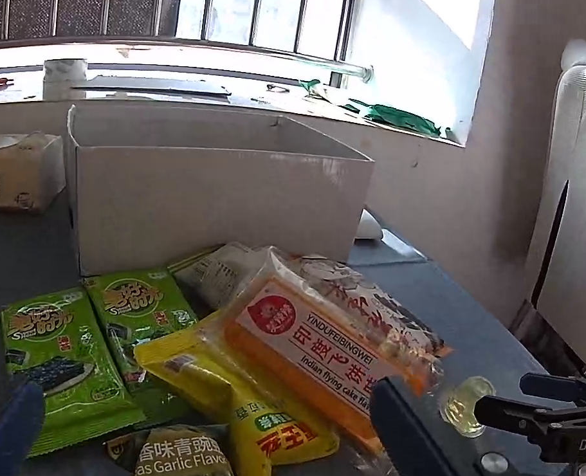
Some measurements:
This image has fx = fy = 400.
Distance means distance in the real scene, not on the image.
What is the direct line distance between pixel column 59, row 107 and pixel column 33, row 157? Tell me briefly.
Around 5.5 in.
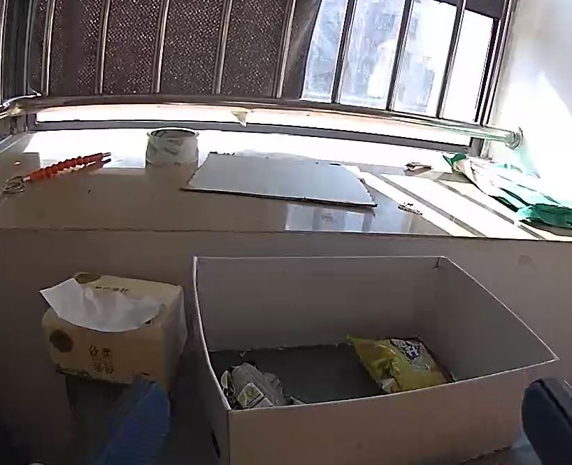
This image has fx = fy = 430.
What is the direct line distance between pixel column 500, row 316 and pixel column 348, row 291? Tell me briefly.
Around 6.6 in.
